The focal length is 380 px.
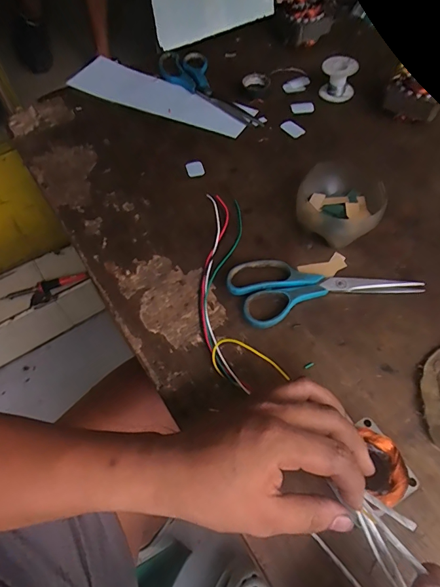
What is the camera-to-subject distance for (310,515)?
9.80 inches

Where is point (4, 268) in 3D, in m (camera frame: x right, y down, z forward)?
(-0.568, -0.067, 1.014)

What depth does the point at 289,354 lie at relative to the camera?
1.219 feet

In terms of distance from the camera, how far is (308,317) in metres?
0.39

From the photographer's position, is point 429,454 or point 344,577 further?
point 429,454

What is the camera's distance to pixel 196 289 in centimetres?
41.3

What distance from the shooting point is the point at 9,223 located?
929mm

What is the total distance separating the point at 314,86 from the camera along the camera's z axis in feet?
1.97

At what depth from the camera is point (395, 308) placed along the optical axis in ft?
1.31

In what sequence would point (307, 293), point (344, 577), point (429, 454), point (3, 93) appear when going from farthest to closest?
point (3, 93) > point (307, 293) > point (429, 454) > point (344, 577)

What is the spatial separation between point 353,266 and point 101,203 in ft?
1.03

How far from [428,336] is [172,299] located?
0.26 m

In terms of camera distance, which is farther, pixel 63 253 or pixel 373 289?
pixel 63 253

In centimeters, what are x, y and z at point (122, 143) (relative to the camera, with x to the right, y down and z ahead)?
(-13.6, -21.0, 53.8)

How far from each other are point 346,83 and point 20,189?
0.71 meters

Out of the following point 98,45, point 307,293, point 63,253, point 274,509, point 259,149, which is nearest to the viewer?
point 274,509

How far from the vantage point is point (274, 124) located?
0.55 m

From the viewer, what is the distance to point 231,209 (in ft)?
1.53

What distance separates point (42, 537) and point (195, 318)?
0.876 feet

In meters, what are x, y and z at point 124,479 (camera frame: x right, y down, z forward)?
(-0.063, 0.121, 0.251)

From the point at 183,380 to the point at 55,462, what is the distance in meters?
0.13

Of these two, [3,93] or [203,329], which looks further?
[3,93]

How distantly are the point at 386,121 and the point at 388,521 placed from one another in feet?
1.67
